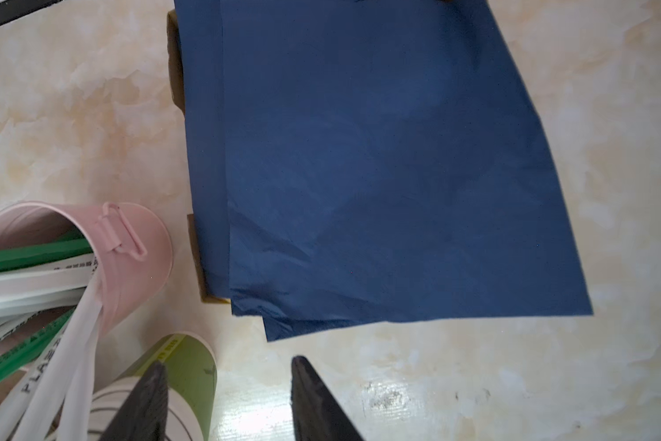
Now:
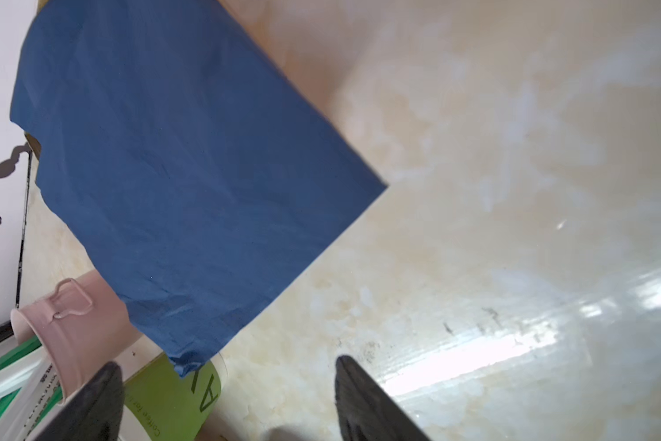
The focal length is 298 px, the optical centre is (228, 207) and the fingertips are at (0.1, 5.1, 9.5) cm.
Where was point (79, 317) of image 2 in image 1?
[132, 261]
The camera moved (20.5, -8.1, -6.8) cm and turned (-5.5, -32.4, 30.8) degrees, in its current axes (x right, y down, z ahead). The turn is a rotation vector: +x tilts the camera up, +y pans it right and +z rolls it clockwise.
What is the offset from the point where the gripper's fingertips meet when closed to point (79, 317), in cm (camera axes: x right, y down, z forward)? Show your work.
Match in image 1: (132, 261)
Lens distortion: small
Without the rotation = (132, 261) rotated by (5.5, 32.4, -30.8) degrees = (331, 228)
Disparity in x = 331 - 79 = 252 px
Pixels from centre = 331 - 228 = 103 px
Depth = (focal length · move right - pixels from centre · move ahead) / disparity = (298 · 20.5 - 103 · (-6.8)) / 252 = (6109 - (-700.4)) / 252 = 6809.4 / 252 = 27.0 cm
Right of the camera ≈ -13.5 cm
Down from the camera ≈ 9.3 cm
From the fingertips = (right, down, depth) - fingertips = (-13.5, 9.3, 27.0) - (0.1, 5.1, 9.5) = (-13.6, 4.2, 17.5) cm
Between the fingers? no
